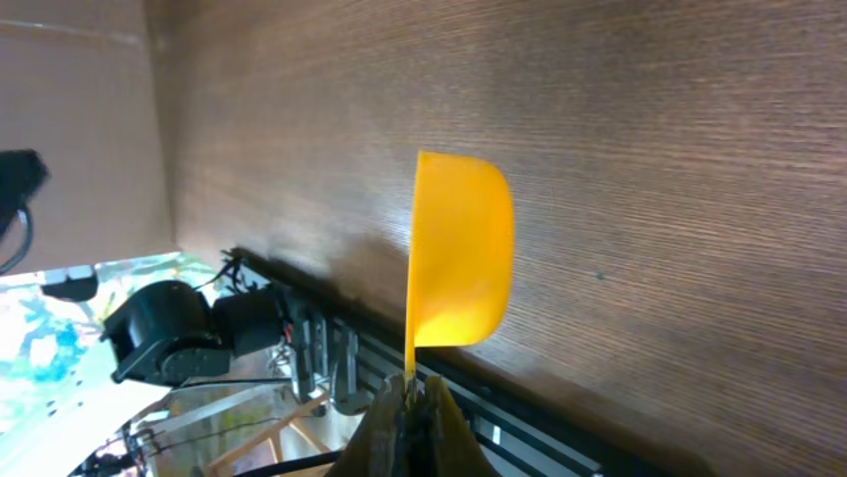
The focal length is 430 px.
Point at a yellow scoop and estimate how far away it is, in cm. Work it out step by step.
Position in the image: (463, 220)
Opposite edges: (455, 345), (468, 156)
Size in the image = sqrt((468 - 455)^2 + (345 - 156)^2) = 189 px
Actual size ≈ 5.3 cm
Distance from the camera = focal length * actual size / size in the image = 430 * 5.3 / 189 = 12.1 cm
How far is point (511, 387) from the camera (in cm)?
27.8
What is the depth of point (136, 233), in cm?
84.8
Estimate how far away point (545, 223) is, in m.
0.24
